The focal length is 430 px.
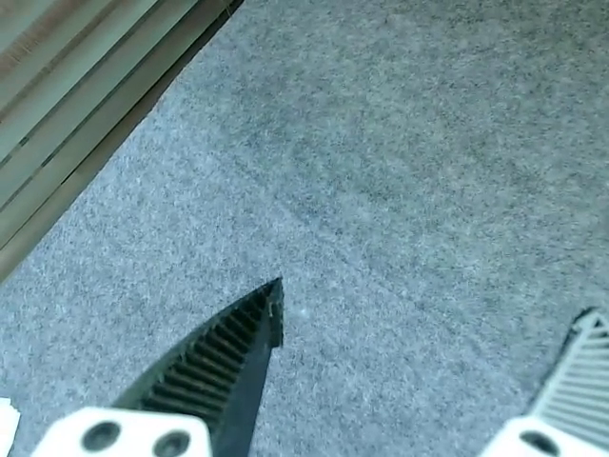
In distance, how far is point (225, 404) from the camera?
0.086 m

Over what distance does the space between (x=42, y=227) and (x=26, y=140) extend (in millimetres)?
54

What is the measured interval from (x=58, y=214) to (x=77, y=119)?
0.062 m

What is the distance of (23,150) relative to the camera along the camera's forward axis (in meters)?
0.263

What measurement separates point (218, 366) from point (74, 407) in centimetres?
18.5

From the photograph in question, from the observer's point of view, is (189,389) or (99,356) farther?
(99,356)

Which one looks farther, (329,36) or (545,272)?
(329,36)

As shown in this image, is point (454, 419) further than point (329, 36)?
No

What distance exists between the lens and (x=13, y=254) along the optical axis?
27.4 cm

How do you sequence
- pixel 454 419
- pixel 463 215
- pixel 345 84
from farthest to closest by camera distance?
pixel 345 84
pixel 463 215
pixel 454 419

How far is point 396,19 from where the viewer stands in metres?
0.265

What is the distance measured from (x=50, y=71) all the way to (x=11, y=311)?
0.146 m

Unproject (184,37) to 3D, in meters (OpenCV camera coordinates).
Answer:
(-0.086, -0.135, 0.306)

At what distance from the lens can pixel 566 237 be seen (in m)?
0.209

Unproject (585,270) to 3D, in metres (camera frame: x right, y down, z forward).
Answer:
(0.132, 0.020, 0.203)

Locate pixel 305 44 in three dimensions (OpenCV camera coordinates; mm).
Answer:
(0, -116, 274)

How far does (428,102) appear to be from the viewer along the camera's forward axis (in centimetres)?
24.4

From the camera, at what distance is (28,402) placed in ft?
0.783

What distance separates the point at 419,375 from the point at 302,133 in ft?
0.482

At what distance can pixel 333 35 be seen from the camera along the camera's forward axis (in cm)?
27.1

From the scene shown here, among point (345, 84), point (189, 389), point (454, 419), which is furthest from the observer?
point (345, 84)

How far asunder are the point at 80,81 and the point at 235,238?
0.146 metres

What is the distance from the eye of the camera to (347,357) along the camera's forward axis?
21.3cm
